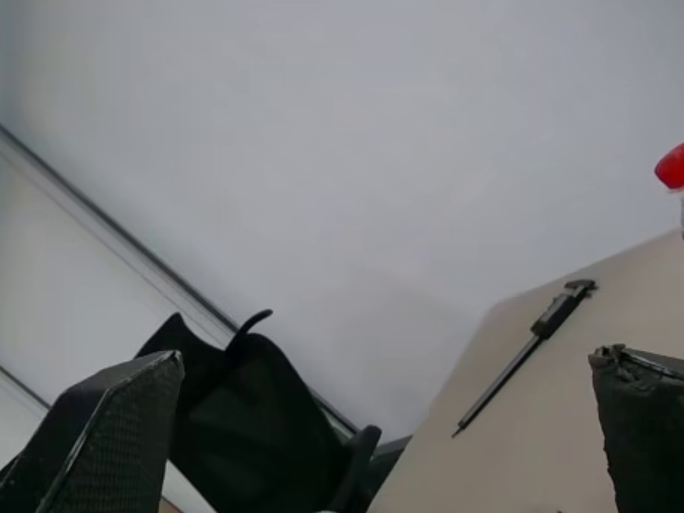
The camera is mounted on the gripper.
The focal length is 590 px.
farther from camera: the surface at (x=161, y=410) or the surface at (x=258, y=341)?
(A) the surface at (x=258, y=341)
(B) the surface at (x=161, y=410)
Answer: A
Tell me if the surface at (x=80, y=395) is nearer to the camera than 3.8 cm.
(A) No
(B) Yes
Answer: A
camera to the surface at (x=113, y=431) distance pls
(A) 7.3 cm
(B) 3.7 cm
Answer: A
Determine the distance from the surface at (x=258, y=341) to the surface at (x=161, y=410).
(A) 184.2 cm
(B) 103.0 cm
Answer: B
Tell me how far into the scene the surface at (x=683, y=431) sits, measured from the camera.
(A) 2.9 cm
(B) 7.5 cm
(C) 1.8 cm
(D) 4.7 cm
Answer: B
